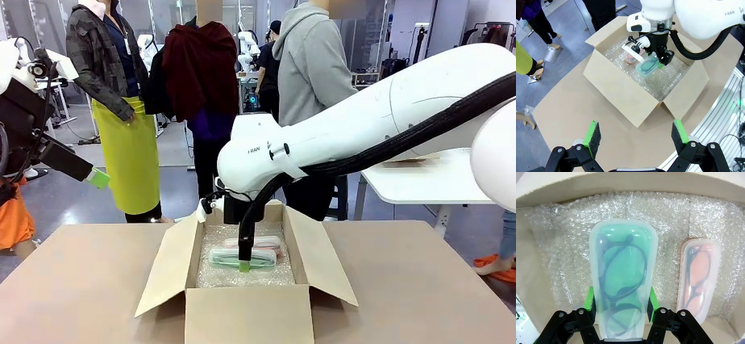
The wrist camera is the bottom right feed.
Is the pale pink case @ (x=698, y=276) less than 390mm away from where the picture was taken? Yes or no? Answer: Yes.
What's the camera's distance to the point at (x=539, y=177), in millimeters? Tell me briefly. Answer: Roughly 77mm from the viewpoint.
Find the depth of the point at (x=620, y=204). Report lengths in millimeters. Tell me briefly. Answer: Around 166mm.
what is distance of the point at (x=694, y=266) to the camera
Report lengths in millimeters. Tell me briefly. Answer: I'd say 175mm.
Give me the depth of the point at (x=632, y=315). Report lengths in millimeters. Tell me briefly. Answer: 127mm, roughly.
Which lies at the greater depth: the point at (x=648, y=275) or the point at (x=665, y=283)? Tell me briefly. Answer: Farther: the point at (x=665, y=283)
How far away from the viewer does the point at (x=527, y=262) sit, in millimeters? Tell me briefly. Answer: Depth: 134mm.
